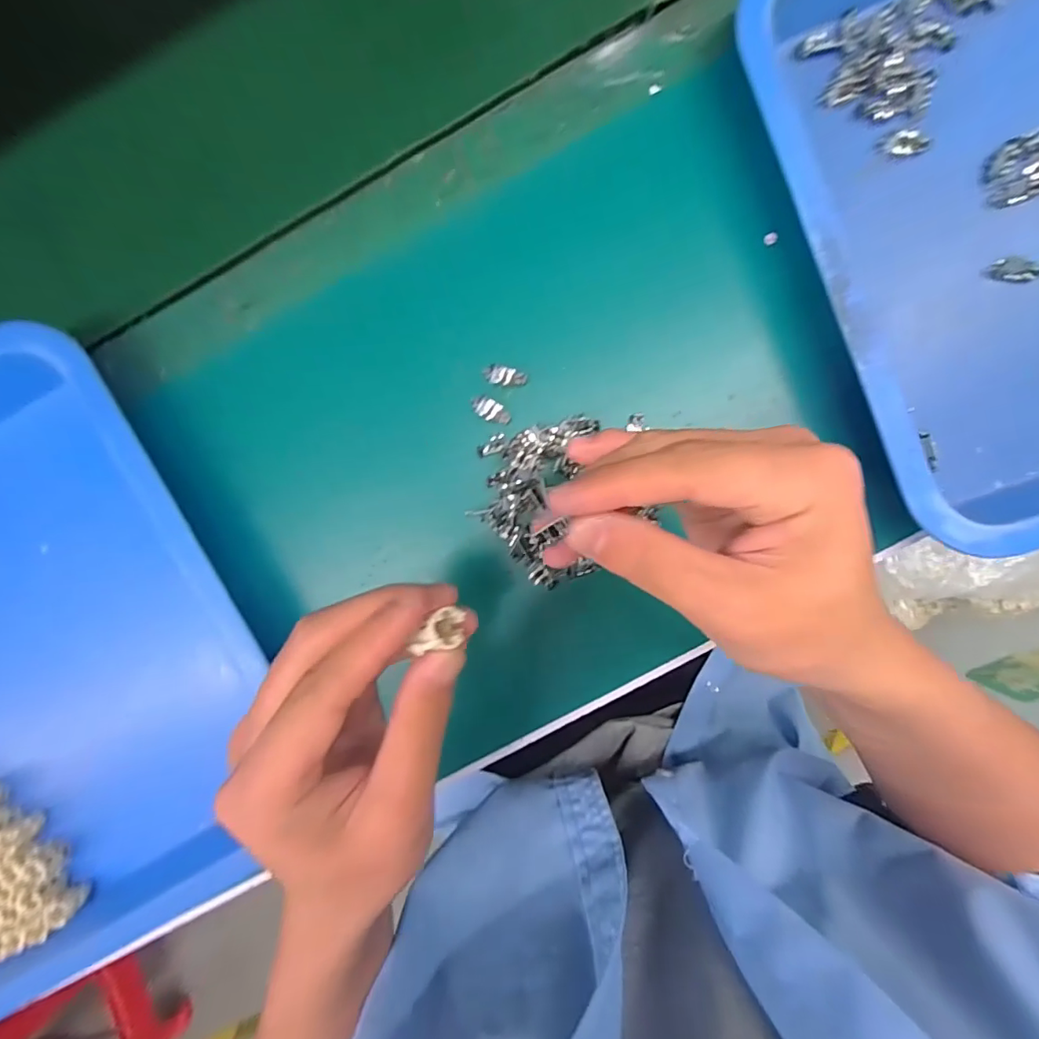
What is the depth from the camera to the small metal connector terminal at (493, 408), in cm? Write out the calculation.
Edge pixels: (472, 400), (510, 421)
Actual span parallel to the image plane ≈ 2.6 cm
Span in pixels = √((510 - 472)² + (421 - 400)²) = 43 px
Focal length ≈ 510 px
Depth = focal length × actual span / span in pixels = 510 × 2.6 / 43 = 30.8 cm
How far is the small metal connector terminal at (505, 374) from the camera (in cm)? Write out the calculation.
Edge pixels: (483, 372), (527, 381)
Actual span parallel to the image plane ≈ 2.8 cm
Span in pixels = √((527 - 483)² + (381 - 372)²) = 45 px
Depth = focal length × actual span / span in pixels = 510 × 2.8 / 45 = 31.7 cm
